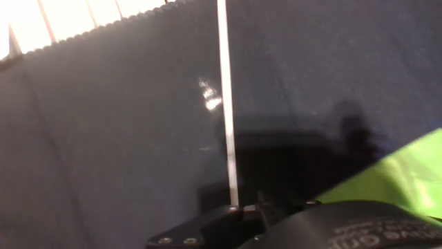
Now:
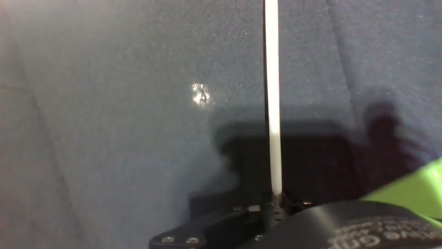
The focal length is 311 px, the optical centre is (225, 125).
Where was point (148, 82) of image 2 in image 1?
[138, 119]
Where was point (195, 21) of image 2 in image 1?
[171, 71]
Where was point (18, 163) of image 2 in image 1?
[42, 189]
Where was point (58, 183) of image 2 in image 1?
[74, 202]
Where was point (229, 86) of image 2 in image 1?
[200, 117]
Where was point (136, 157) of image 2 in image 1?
[133, 177]
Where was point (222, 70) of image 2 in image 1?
[194, 106]
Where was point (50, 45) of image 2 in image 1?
[61, 97]
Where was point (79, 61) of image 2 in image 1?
[85, 108]
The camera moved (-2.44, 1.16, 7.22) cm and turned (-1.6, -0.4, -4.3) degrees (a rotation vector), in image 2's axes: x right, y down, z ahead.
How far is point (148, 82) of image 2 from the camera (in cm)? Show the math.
Match in image 1: (138, 119)
Lens distortion: small
Corrected for the turn = (138, 119) rotated by (1.6, 0.4, 4.3) degrees = (141, 104)
Shift in y = 104 − 82 = 22 px
Pixels from centre = 104 − 125 = -21 px
Depth = (focal length × move down − pixels from centre × move ahead) ÷ shift = (311 × 1.16 − (-21) × 7.22) ÷ 22 = (360.76 − (-151.62)) ÷ 22 = 512.38 ÷ 22 = 23.3 cm
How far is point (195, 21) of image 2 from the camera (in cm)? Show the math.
Match in image 1: (171, 71)
Lens distortion: small
Corrected for the turn = (171, 71) rotated by (1.6, 0.4, 4.3) degrees = (177, 58)
Shift in y = 58 − 21 = 37 px
Pixels from centre = 58 − 125 = -67 px
Depth = (focal length × move down − pixels from centre × move ahead) ÷ shift = (311 × 1.16 − (-67) × 7.22) ÷ 37 = (360.76 − (-483.74)) ÷ 37 = 844.5 ÷ 37 = 22.8 cm
